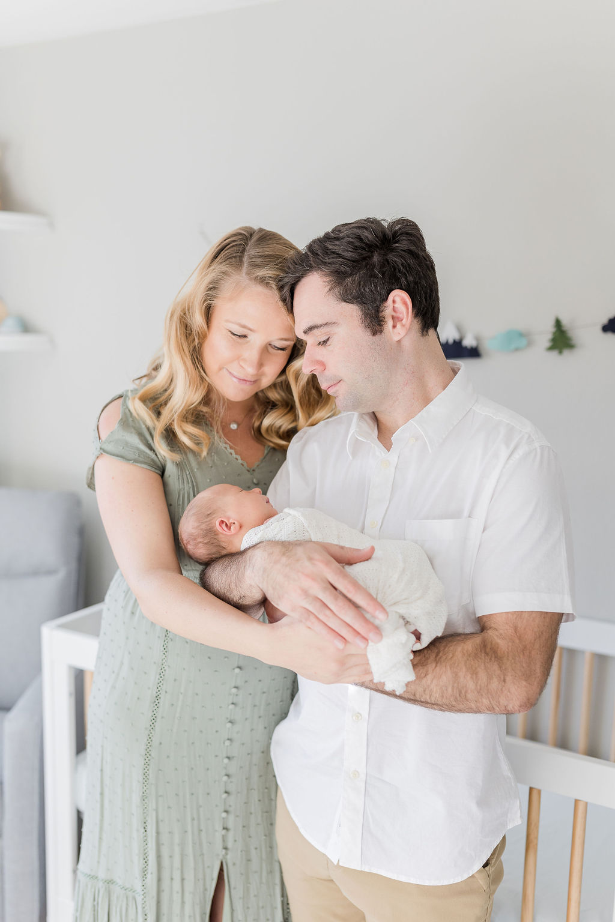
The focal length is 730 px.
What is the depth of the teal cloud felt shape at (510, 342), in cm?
202.5
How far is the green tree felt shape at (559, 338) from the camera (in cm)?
196.1
